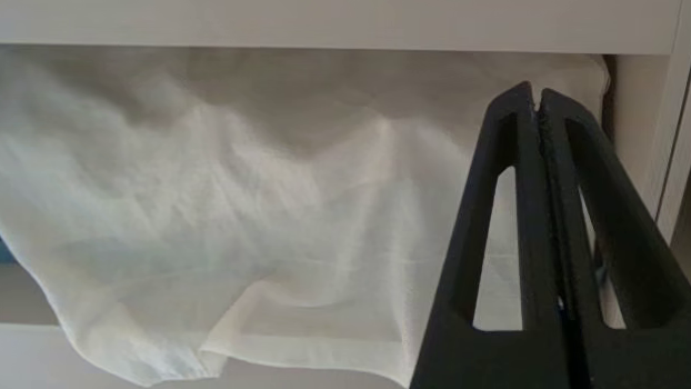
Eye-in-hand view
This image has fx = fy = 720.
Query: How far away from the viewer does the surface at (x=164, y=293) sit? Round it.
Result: Around 0.87 metres.
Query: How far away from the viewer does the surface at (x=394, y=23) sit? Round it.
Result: Around 0.49 metres.
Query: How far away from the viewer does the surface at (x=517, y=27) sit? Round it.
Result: Around 0.47 metres.
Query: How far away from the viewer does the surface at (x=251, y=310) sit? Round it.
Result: Around 0.84 metres.
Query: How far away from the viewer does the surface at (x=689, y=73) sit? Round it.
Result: Around 0.47 metres.
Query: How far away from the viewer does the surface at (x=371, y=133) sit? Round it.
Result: Around 0.72 metres.
